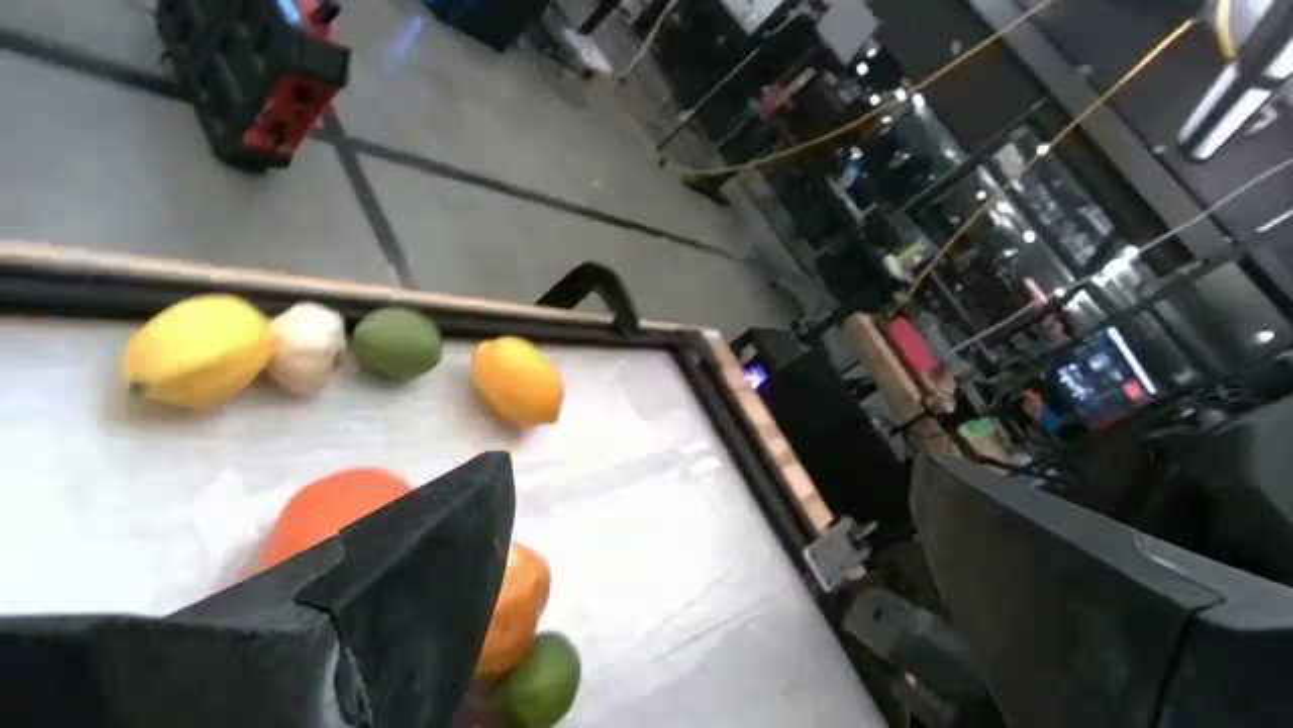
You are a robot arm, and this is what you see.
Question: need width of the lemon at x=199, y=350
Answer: 6.2 centimetres

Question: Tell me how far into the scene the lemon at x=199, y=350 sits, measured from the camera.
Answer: 29.7 centimetres

